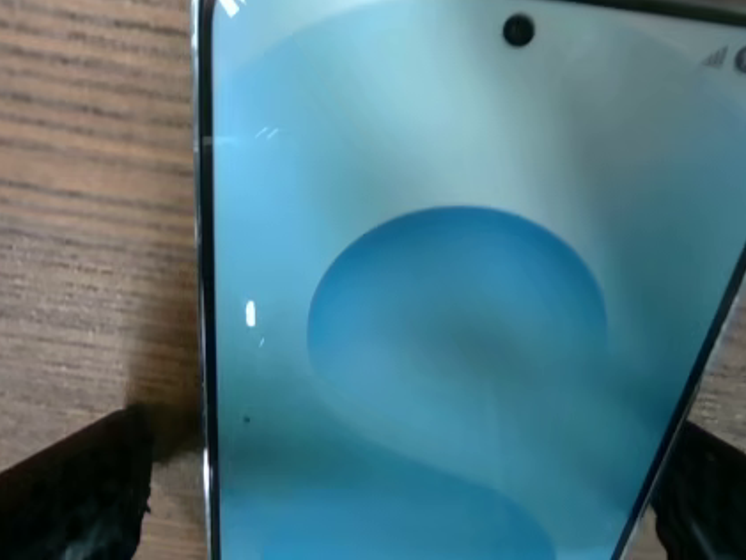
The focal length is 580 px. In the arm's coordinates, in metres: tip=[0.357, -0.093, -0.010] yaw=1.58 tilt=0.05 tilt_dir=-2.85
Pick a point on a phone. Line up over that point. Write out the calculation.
Phone: pixel (502, 144)
Going straight down, the gripper lands at: (401, 446)
Gap right in the image ~ 0.011 m
Gap up in the image ~ 0.053 m
Image right, in the arm's axes = (cos(yaw), sin(yaw)) = (cos(1.58), sin(1.58)) = (-0.009, 1.000)
Image up, in the arm's axes = (-sin(yaw), cos(yaw)) = (-1.000, -0.009)
Move = gap right * image right + gap up * image up = 0.011 * (-0.009, 1.000) + 0.053 * (-1.000, -0.009) = (-0.053, 0.011) m
Goal = tip + move = (0.357, -0.093) + (-0.053, 0.011) = (0.304, -0.082) m
Length of the move = sqrt((-0.053)**2 + 0.011**2) = 0.054 m
Already lined up (within 0.02 m)? 0.054 >= 0.02, so no
